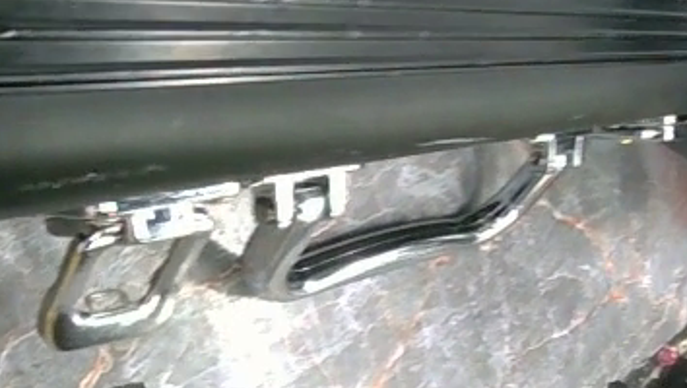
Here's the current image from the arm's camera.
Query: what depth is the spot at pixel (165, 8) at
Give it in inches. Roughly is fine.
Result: 4
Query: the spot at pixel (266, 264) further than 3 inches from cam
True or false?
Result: True.
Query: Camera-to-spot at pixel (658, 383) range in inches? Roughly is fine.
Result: 15
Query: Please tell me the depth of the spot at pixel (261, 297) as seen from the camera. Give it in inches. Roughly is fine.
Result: 8
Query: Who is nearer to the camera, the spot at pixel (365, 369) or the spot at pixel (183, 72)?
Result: spot at pixel (183, 72)
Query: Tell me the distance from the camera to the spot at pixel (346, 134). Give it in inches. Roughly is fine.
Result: 5
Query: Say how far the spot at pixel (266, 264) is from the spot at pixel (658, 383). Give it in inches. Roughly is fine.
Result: 10
